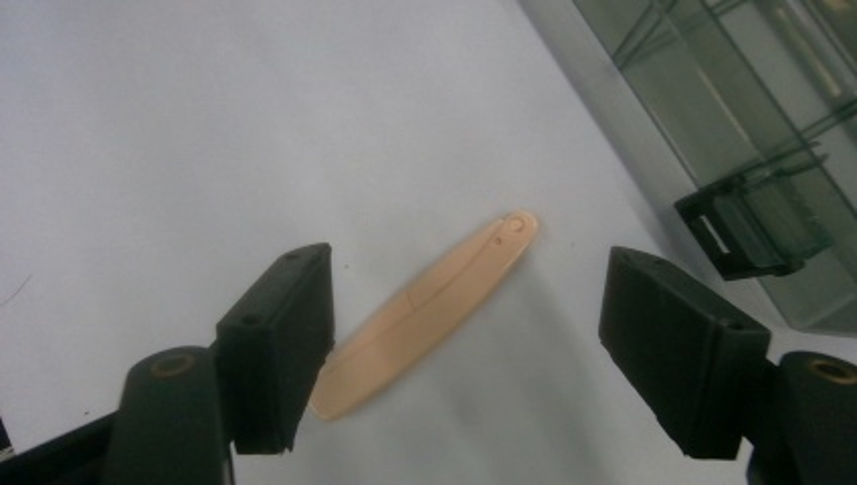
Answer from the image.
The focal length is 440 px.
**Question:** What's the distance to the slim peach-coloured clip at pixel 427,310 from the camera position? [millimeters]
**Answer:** ~123 millimeters

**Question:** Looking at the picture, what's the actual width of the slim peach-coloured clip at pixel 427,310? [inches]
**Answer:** ~0.7 inches

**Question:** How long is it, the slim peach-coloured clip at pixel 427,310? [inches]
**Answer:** ~3.2 inches

